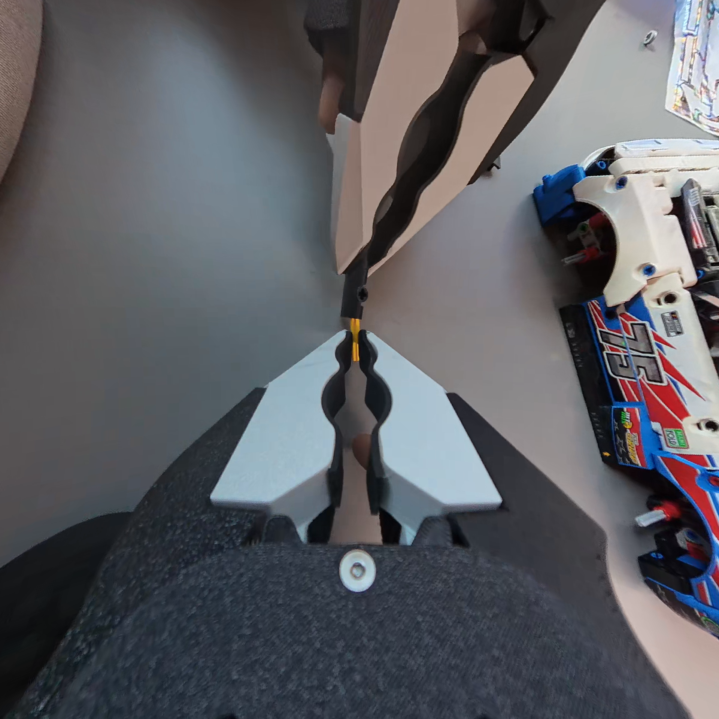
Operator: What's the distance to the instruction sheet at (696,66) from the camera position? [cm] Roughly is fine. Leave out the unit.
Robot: 25
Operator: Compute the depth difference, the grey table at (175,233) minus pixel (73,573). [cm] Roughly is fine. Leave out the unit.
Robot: 4
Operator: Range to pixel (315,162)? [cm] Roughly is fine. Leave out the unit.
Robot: 17
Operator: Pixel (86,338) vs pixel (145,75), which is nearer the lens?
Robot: pixel (86,338)
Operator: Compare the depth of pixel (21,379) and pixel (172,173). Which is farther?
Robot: pixel (172,173)
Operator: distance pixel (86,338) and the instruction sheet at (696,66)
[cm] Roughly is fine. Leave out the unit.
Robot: 48
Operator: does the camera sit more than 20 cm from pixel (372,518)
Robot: No.
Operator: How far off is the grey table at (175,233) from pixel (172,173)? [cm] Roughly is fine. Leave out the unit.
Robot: 3
